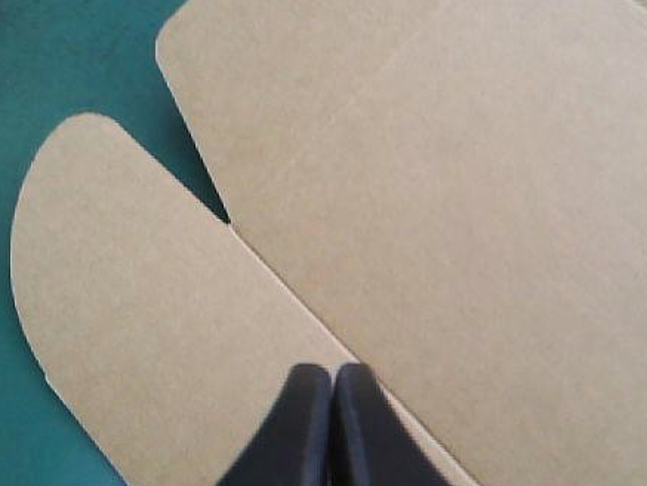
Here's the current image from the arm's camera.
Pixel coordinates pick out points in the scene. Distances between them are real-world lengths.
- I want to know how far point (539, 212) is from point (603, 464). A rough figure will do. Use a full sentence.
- The estimated distance from point (603, 464) to point (539, 212) is 4 in.
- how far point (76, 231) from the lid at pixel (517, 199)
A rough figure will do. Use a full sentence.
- The 3D distance between point (76, 231) and the lid at pixel (517, 199) comes to 8 in.
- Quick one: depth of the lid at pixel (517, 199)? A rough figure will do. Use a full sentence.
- In this image, the depth of the lid at pixel (517, 199) is roughly 12 in.
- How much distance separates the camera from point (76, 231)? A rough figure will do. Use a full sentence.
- The camera sees point (76, 231) at a depth of 13 in.
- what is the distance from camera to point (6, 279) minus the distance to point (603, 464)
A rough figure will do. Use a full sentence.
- Measured from the camera, point (6, 279) sits behind point (603, 464) by 2 in.
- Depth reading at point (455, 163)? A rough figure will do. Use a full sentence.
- From the viewpoint of this photo, point (455, 163) is 12 in away.
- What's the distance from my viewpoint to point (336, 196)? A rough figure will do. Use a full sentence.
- The distance between the camera and point (336, 196) comes out to 13 in.
